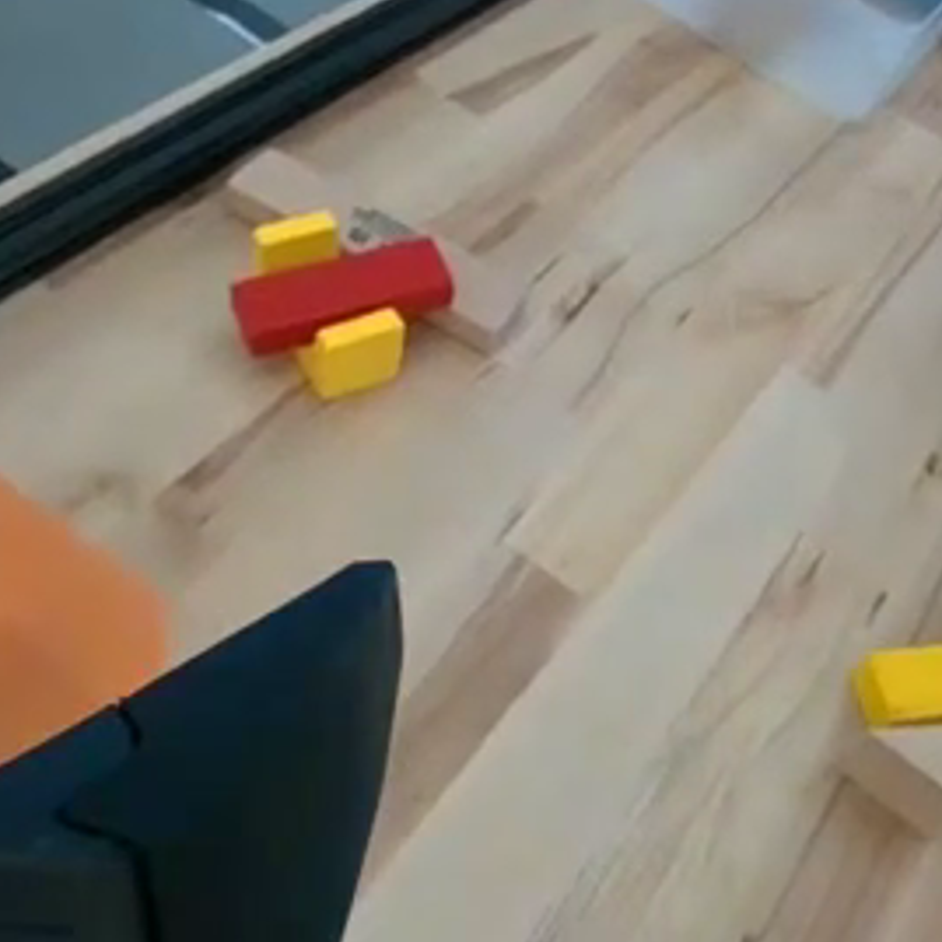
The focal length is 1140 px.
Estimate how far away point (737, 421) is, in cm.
45.1
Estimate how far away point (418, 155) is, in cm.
49.6
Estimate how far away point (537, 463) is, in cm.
41.2
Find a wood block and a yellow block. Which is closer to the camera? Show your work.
Wood block: at (278, 187), depth ≈ 44.3 cm
Yellow block: at (355, 351), depth ≈ 39.4 cm
Compare the depths: 39.4 < 44.3
Answer: yellow block
